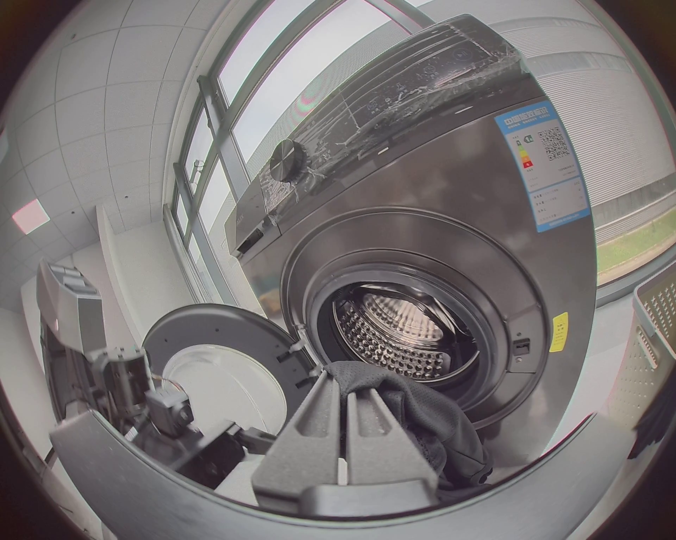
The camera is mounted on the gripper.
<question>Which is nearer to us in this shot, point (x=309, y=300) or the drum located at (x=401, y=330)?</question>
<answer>Point (x=309, y=300) is nearer the lens.</answer>
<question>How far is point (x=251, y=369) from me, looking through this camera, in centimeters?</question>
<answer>I'd say 33.0 cm.</answer>
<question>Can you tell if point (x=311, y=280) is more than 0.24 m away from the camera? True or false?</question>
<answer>True.</answer>
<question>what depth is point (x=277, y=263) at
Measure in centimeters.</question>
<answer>33.1 cm or so.</answer>
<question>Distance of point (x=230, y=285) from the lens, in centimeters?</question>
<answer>Roughly 226.7 cm.</answer>
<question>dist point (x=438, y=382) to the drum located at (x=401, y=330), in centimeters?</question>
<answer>Around 24.0 cm, point to point.</answer>
